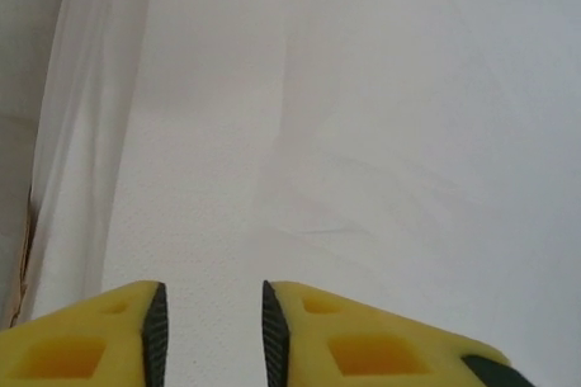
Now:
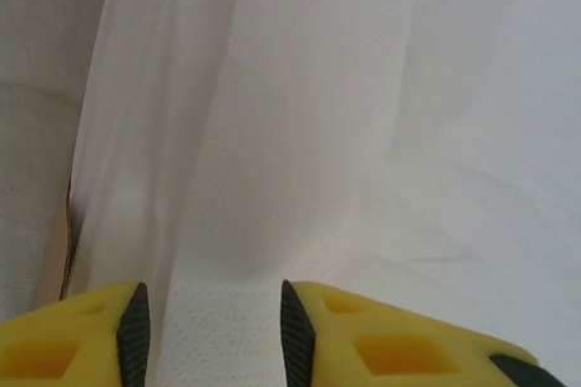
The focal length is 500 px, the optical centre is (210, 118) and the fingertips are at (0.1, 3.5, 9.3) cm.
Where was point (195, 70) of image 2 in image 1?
[116, 90]
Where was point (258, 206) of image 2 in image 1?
[171, 191]
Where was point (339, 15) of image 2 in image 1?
[225, 44]
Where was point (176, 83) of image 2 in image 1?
[103, 100]
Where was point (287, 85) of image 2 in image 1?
[188, 98]
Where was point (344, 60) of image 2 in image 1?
[232, 77]
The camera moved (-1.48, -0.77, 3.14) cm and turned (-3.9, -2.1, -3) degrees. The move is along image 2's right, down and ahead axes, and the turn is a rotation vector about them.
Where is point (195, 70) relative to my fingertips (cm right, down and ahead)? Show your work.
Match in image 1: (116, 90)
Lens distortion: small
Corrected for the turn = (116, 90) rotated by (3.9, 2.1, 3) degrees = (137, 52)
Parallax in x = 137 − 195 = -58 px
Pixels from centre = 137 − 210 = -73 px
Depth = (focal length × move right − pixels from centre × move ahead) ÷ parallax = (500 × (-1.48) − (-73) × 3.14) ÷ (-58) = (-740 − (-229.22)) ÷ (-58) = -510.78 ÷ (-58) = 8.8 cm
Right of the camera = (x − centre x) × depth ÷ focal length = (195 − 210) × 8.8 ÷ 500 = -0.3 cm
Down from the camera = (y − centre y) × depth ÷ focal length = (70 − 118) × 8.8 ÷ 500 = -0.8 cm
From the fingertips = (right, down, depth) − fingertips = (-0.3, -0.8, 8.8) − (0.1, 3.5, 9.3) = (-0.4, -4.3, -0.5) cm
Between the fingers? no
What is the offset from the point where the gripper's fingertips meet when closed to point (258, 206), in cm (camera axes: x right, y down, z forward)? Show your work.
Match in image 1: (171, 191)
Lens distortion: small
Corrected for the turn = (171, 191) rotated by (3.9, 2.1, 3) degrees = (187, 155)
Parallax in x = 187 − 258 = -71 px
Pixels from centre = 187 − 210 = -23 px
Depth = (focal length × move right − pixels from centre × move ahead) ÷ parallax = (500 × (-1.48) − (-23) × 3.14) ÷ (-71) = (-740 − (-72.22)) ÷ (-71) = -667.78 ÷ (-71) = 9.4 cm
Right of the camera = (x − centre x) × depth ÷ focal length = (258 − 210) × 9.4 ÷ 500 = 0.9 cm
Down from the camera = (y − centre y) × depth ÷ focal length = (206 − 118) × 9.4 ÷ 500 = 1.7 cm
From the fingertips = (right, down, depth) − fingertips = (0.9, 1.7, 9.4) − (0.1, 3.5, 9.3) = (0.8, -1.8, 0.1) cm
Between the fingers? maybe
